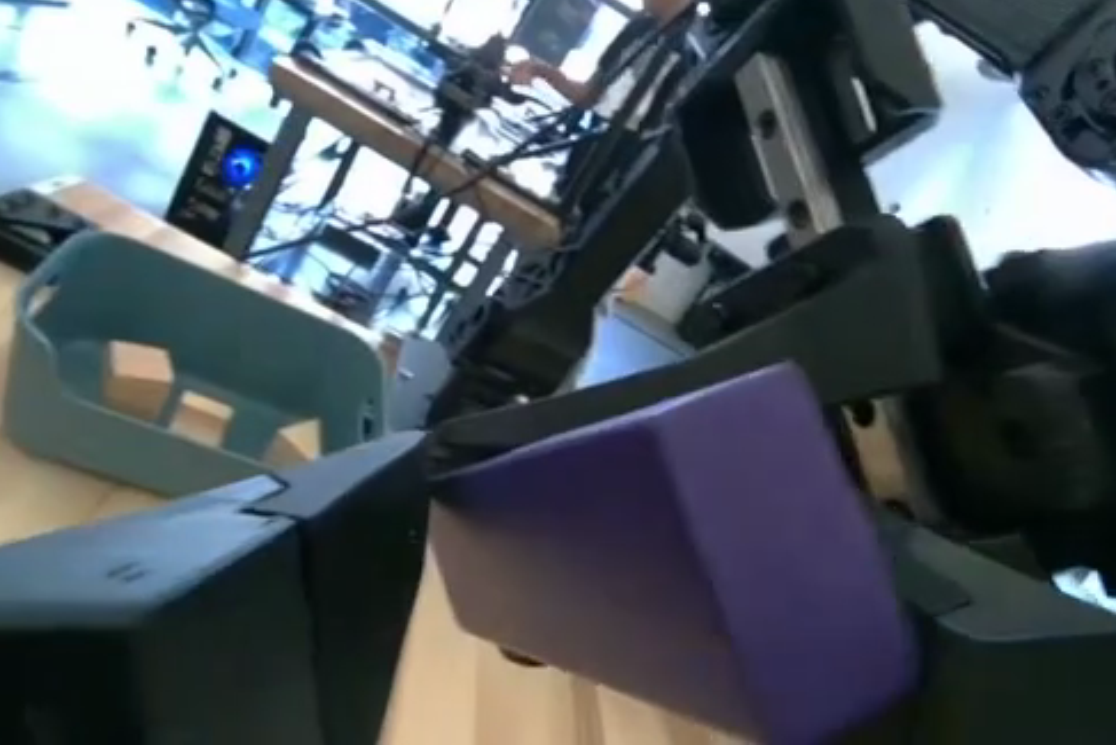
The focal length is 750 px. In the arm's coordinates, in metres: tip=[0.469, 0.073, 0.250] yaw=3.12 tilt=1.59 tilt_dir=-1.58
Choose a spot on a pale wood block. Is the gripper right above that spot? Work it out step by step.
Pale wood block: at (138, 365)
Where the gripper would land: below the picture
Error right in the picture ≈ -0.136 m
Error up in the picture ≈ 0.271 m
Picture right, in the arm's axes = (cos(yaw), sin(yaw)) = (cos(3.12), sin(3.12)) = (-1.000, 0.022)
Picture up, in the arm's axes = (-sin(yaw), cos(yaw)) = (-0.022, -1.000)
Move = error right · picture right + error up · picture up = -0.136 · (-1.000, 0.022) + 0.271 · (-0.022, -1.000) = (0.130, -0.274) m
New position = tip + move = (0.469, 0.073) + (0.130, -0.274) = (0.599, -0.201) m
Length of the move = √(0.130² + (-0.274)²) = 0.303 m
Lined up (within 0.02 m)? 0.303 ≥ 0.02, so no
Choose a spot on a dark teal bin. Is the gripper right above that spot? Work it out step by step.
Dark teal bin: at (276, 363)
Where the gripper would land: below the picture
Error right in the picture ≈ -0.083 m
Error up in the picture ≈ 0.377 m
Picture right, in the arm's axes = (cos(yaw), sin(yaw)) = (cos(3.12), sin(3.12)) = (-1.000, 0.022)
Picture up, in the arm's axes = (-sin(yaw), cos(yaw)) = (-0.022, -1.000)
Move = error right · picture right + error up · picture up = -0.083 · (-1.000, 0.022) + 0.377 · (-0.022, -1.000) = (0.075, -0.379) m
New position = tip + move = (0.469, 0.073) + (0.075, -0.379) = (0.544, -0.306) m
Length of the move = √(0.075² + (-0.379)²) = 0.386 m
Lined up (within 0.02 m)? 0.386 ≥ 0.02, so no
